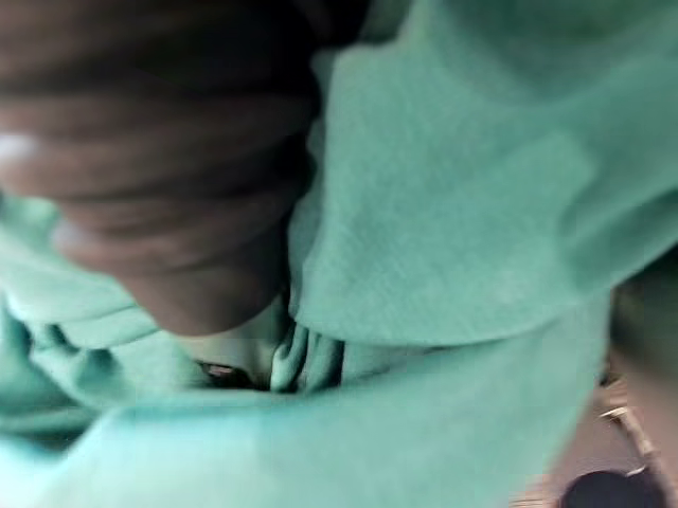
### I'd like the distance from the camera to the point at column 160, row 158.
5.8cm.

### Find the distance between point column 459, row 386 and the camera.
7.9cm.

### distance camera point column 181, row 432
8.3cm.

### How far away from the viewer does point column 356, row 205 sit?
7.0cm.

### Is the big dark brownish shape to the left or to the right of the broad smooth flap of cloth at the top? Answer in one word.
Left

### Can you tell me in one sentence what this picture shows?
It is a blurry close-up of folded, draped fabric with a dark, ribbed or wrinkled shape beside it.

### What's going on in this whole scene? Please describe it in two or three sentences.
Soft green fabric fills most of the view, hanging in loose folds and curving across the bottom. A dark brown, wrinkled shape comes in from the upper left and seems to rest against the cloth. In the lower right corner there is a blurry glimpse of the background, including a dark rounded object.

